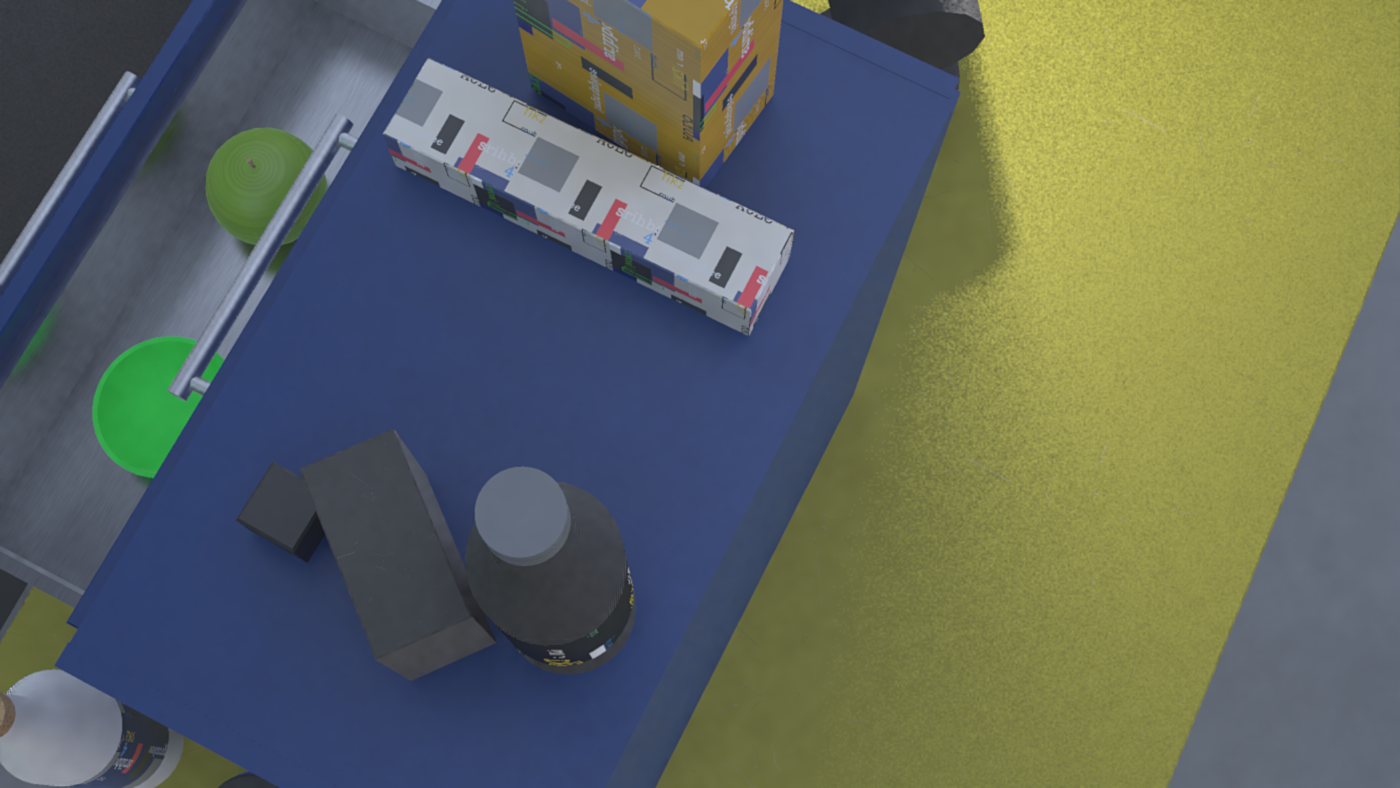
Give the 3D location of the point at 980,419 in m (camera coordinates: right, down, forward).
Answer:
(0.229, 0.021, 1.410)

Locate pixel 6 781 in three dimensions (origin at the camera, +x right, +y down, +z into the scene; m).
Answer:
(-0.811, 0.453, 2.022)

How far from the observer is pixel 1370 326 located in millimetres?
2171

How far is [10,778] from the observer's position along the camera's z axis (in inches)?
79.63

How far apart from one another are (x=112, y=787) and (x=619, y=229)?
70.7 cm

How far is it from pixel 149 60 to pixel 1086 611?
110.7cm

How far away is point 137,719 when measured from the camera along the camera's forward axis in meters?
1.233

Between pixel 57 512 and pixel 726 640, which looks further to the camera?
pixel 726 640

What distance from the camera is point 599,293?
0.822m

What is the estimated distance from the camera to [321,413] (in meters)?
0.807

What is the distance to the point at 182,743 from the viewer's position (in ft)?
4.389

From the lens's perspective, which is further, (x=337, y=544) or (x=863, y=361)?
(x=863, y=361)

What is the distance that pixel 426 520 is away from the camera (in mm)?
703

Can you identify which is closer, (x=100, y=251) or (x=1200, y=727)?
(x=100, y=251)

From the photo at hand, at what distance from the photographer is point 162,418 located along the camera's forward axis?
1034mm

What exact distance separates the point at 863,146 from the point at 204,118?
42.9 cm

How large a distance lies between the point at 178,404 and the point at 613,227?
1.238 feet

